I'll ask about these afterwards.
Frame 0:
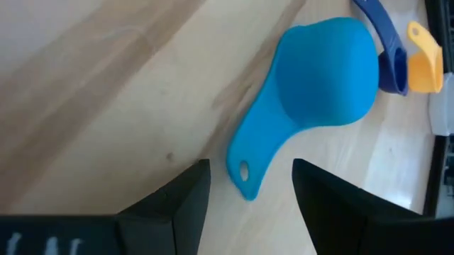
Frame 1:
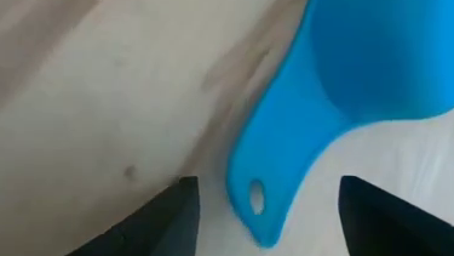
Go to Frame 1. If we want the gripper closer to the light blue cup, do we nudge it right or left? right
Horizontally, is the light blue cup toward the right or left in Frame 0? right
